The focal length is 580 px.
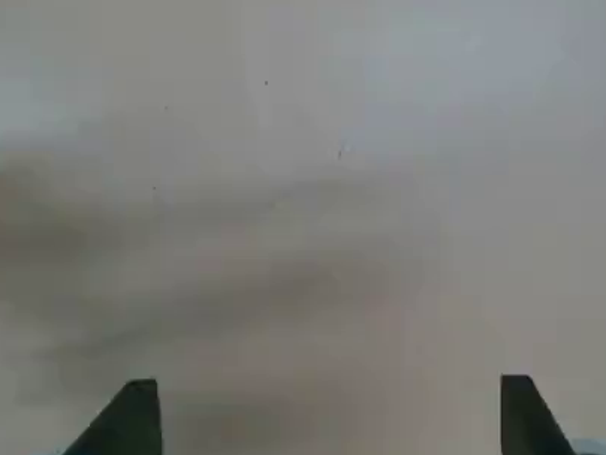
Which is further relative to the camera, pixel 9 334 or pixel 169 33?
pixel 9 334

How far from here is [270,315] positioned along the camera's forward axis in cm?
60.9

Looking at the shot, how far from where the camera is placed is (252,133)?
0.576 m

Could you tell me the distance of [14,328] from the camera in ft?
2.128

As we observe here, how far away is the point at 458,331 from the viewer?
58.5 centimetres

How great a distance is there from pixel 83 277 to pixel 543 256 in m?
0.469

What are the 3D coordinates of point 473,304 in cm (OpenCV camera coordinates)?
(17.3, 7.8, 57.8)

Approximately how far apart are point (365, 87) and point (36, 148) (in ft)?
1.106

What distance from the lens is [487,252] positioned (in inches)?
22.31

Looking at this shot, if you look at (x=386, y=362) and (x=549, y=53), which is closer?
(x=549, y=53)

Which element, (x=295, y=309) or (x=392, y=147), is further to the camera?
(x=295, y=309)

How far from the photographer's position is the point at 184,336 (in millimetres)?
625

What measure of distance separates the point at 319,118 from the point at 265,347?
0.791 ft

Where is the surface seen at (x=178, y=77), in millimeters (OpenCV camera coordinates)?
(-121, -149, 576)

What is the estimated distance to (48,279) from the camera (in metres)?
0.633

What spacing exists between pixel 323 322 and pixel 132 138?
0.876ft

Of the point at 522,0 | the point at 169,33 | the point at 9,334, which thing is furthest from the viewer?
the point at 9,334

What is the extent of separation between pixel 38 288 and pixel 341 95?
372mm

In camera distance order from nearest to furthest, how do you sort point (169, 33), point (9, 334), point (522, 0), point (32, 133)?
1. point (522, 0)
2. point (169, 33)
3. point (32, 133)
4. point (9, 334)

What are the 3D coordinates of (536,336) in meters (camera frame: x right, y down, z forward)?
(0.237, 0.111, 0.576)

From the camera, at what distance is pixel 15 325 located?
648 millimetres

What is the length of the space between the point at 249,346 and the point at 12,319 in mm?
249

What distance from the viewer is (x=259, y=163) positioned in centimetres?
58.1
